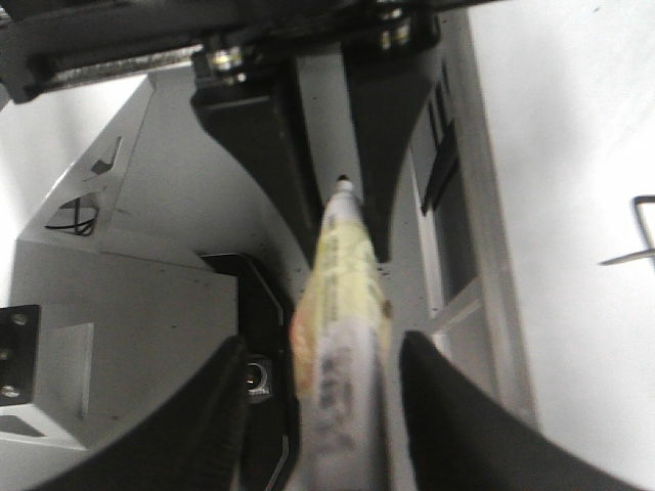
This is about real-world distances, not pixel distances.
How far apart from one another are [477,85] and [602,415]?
0.18 metres

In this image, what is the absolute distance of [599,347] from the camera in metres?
0.23

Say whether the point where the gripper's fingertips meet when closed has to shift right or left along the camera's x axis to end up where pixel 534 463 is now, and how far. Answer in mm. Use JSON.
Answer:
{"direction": "right", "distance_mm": 26}

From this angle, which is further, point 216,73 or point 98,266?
point 98,266

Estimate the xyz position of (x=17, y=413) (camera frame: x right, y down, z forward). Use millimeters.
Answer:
(-223, 127, 359)

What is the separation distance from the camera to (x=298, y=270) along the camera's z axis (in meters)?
1.13

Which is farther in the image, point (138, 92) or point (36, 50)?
point (138, 92)

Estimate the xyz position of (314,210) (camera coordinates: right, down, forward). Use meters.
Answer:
(-0.006, -0.008, 0.166)

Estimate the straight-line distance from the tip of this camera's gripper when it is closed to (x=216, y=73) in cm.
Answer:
8.1

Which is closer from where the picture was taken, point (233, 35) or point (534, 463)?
point (534, 463)

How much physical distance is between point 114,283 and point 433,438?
57.9 centimetres

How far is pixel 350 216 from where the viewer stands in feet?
0.47

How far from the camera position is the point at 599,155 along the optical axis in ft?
0.77

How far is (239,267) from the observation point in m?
0.99

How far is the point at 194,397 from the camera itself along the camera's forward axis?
3.37 inches

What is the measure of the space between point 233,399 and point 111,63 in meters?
0.09

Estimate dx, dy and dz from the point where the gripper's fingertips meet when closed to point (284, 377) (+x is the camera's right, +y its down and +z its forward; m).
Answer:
(-0.090, 0.236, 0.823)

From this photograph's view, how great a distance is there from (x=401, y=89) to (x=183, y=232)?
3.615 feet

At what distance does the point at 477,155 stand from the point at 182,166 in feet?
3.43

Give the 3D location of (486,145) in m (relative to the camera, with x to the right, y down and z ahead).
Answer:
(0.088, -0.050, 0.284)

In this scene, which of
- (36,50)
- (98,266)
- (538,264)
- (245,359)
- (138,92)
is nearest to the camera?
(245,359)

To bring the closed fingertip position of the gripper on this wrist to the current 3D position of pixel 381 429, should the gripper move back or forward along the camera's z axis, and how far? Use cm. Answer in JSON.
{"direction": "back", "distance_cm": 2.6}

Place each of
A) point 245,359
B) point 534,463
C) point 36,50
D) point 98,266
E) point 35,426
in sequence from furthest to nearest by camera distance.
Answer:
1. point 98,266
2. point 35,426
3. point 36,50
4. point 245,359
5. point 534,463

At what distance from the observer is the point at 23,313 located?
1.201 ft

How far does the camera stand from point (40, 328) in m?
0.37

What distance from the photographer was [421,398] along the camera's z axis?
0.10 m

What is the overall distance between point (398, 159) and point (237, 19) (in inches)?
2.32
